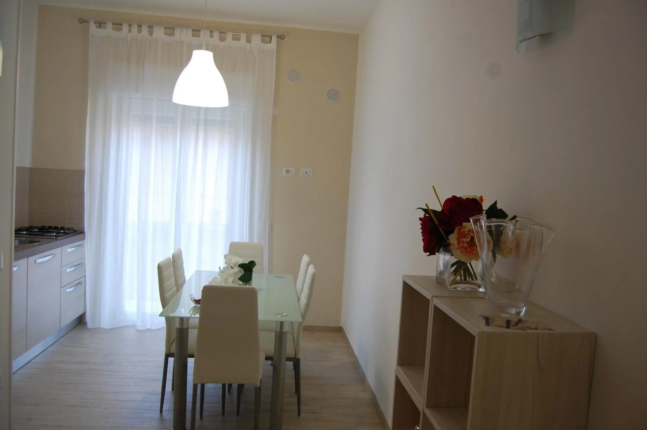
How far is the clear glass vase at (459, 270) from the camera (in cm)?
157.7
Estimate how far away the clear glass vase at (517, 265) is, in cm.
126.4
